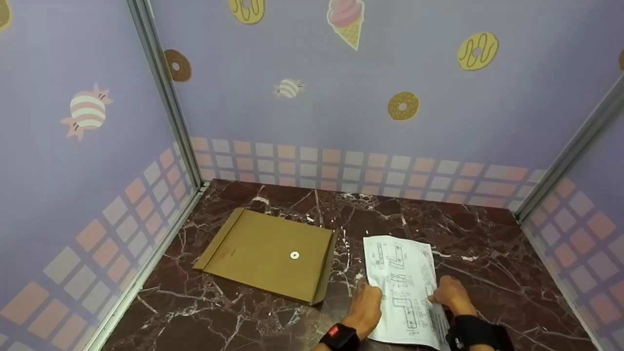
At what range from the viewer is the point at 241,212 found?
86.3 centimetres

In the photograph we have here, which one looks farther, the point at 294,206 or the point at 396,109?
the point at 294,206

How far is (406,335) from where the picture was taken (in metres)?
0.583

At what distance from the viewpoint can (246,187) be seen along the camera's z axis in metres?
0.966

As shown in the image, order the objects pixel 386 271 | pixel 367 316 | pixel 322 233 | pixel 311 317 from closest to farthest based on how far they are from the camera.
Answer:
1. pixel 367 316
2. pixel 311 317
3. pixel 386 271
4. pixel 322 233

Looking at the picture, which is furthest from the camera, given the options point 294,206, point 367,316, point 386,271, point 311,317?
point 294,206

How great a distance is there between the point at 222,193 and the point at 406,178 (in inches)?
26.13

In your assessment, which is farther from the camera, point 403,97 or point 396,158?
point 396,158

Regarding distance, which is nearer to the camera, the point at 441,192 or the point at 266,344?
the point at 266,344

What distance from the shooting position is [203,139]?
2.935ft

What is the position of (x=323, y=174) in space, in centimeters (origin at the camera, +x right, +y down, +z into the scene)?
(3.3, -2.3, 92.8)

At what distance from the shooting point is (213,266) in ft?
2.304

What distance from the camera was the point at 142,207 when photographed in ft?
2.419

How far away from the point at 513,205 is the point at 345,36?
0.824m

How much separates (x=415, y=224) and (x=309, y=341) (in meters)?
0.498

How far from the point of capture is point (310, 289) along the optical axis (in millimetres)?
649

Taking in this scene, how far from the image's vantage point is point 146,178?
74.5 cm

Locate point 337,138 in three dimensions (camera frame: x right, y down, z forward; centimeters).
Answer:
(7.6, -13.9, 83.9)

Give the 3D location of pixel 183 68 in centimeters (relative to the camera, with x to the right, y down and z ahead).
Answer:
(-38.0, -32.4, 74.1)

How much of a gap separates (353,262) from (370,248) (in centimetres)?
6.9

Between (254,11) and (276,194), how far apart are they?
1.837 ft

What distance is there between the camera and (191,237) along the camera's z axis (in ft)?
2.560

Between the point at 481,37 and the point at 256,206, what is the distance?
794 mm
